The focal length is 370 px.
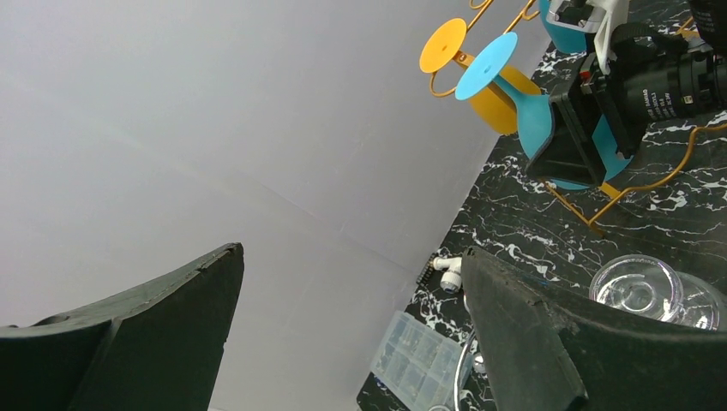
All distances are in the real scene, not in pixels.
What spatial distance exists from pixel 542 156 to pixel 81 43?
0.639 m

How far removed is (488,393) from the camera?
0.569m

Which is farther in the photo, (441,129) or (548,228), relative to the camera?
(441,129)

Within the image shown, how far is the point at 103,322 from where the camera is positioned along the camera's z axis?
72mm

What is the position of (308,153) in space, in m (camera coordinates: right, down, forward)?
(-0.089, -0.102, 0.683)

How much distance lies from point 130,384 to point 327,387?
792mm

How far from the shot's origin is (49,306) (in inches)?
22.53

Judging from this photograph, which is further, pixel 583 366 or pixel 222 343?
pixel 222 343

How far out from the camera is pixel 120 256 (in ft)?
1.965

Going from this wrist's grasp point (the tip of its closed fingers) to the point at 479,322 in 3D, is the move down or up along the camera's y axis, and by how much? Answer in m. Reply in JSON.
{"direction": "down", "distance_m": 0.022}

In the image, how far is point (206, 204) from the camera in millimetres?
635

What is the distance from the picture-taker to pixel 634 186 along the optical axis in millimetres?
537

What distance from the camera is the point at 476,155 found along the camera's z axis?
32.38 inches

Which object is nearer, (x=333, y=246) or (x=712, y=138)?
(x=712, y=138)

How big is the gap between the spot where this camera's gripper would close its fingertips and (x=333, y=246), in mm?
589

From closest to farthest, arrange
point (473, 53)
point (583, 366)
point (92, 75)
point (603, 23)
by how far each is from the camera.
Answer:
point (583, 366)
point (603, 23)
point (92, 75)
point (473, 53)

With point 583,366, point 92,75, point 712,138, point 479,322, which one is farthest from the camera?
point 92,75

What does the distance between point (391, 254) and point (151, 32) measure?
0.579 m

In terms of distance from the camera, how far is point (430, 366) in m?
0.638

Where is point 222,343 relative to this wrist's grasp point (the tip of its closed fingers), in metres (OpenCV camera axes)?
(-0.045, 0.030, -0.019)

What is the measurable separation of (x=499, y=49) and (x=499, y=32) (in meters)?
0.521

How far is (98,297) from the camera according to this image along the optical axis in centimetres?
59.6

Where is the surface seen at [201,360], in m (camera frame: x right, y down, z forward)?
(-0.047, 0.046, 0.111)

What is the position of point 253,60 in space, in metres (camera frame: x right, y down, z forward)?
(-0.174, -0.251, 0.622)

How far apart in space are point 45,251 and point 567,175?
0.717 metres

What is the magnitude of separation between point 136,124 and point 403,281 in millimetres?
580

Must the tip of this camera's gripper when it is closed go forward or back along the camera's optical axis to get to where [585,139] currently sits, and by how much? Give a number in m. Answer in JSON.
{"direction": "forward", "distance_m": 0.155}
